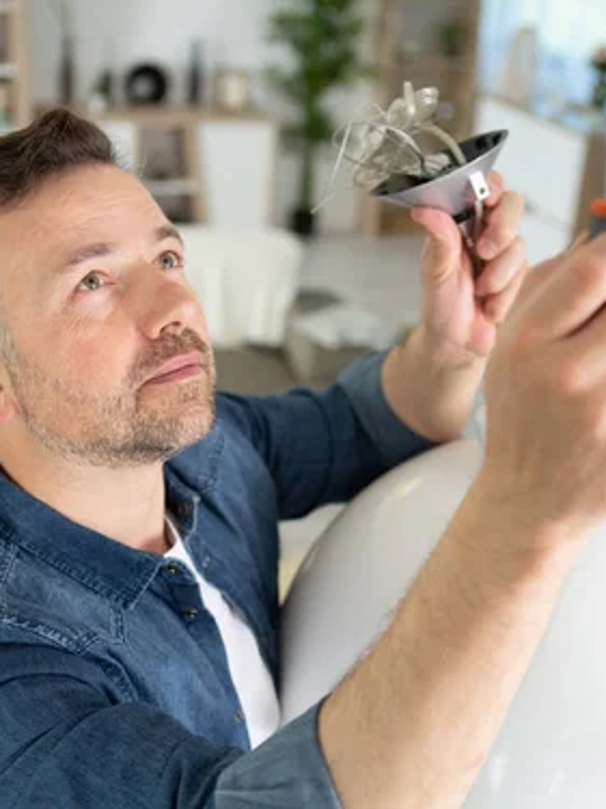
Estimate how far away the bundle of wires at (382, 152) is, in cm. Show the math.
Edges: (317, 207), (460, 151)
True size ≈ 10.6 cm
Apparent size = √((460 − 317)² + (207 − 151)²) = 154 px
Focal length ≈ 1300 px
Depth = focal length × true size / apparent size = 1300 × 10.6 / 154 = 89.5 cm
